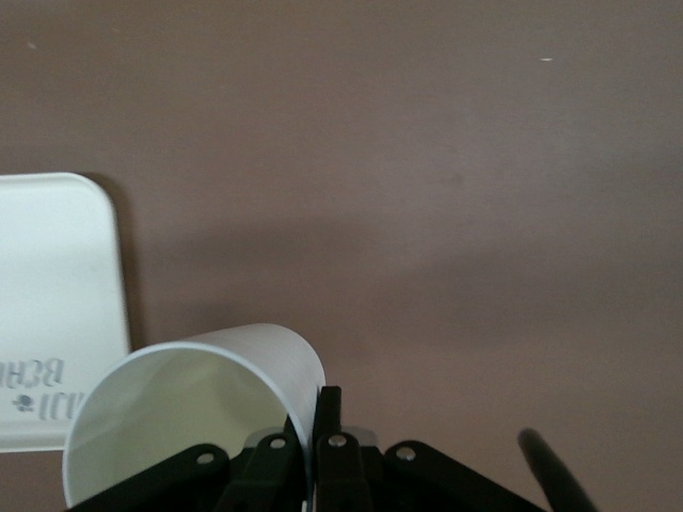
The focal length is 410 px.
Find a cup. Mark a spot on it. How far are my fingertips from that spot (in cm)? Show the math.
Where the fingertips would meet: pixel (317, 408), depth: about 16.4 cm
Cup: pixel (219, 386), depth: about 19.7 cm
Ahead = object depth - fingertip depth = 19.7 - 16.4 = 3.3 cm
Right of the fingertips: about -4.9 cm
Down from the fingertips: about 0.2 cm
Straight-line distance = sqrt(ahead^2 + right^2 + down^2) = sqrt(3.3^2 + (-4.9)^2 + 0.2^2) = 5.9 cm
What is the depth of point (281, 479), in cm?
9.6
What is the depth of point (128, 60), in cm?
30.6
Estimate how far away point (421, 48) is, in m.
0.30
